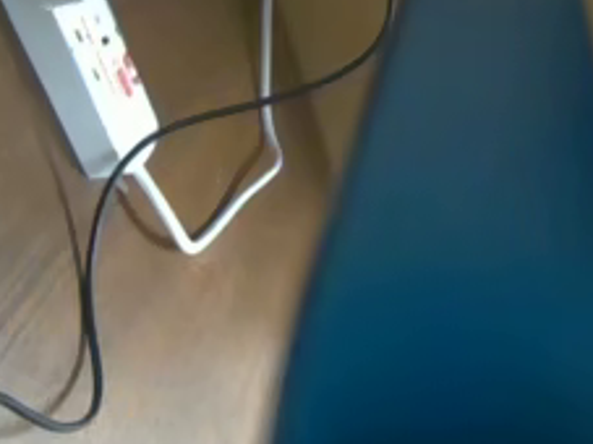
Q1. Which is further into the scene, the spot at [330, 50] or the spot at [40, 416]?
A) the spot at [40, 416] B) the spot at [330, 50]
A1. B

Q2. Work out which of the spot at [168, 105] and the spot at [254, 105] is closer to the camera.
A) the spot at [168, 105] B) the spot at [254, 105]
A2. A

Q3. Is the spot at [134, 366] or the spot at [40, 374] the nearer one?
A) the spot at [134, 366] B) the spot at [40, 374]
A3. B

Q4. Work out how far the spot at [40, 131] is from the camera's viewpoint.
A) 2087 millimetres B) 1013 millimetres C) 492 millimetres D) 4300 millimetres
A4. C

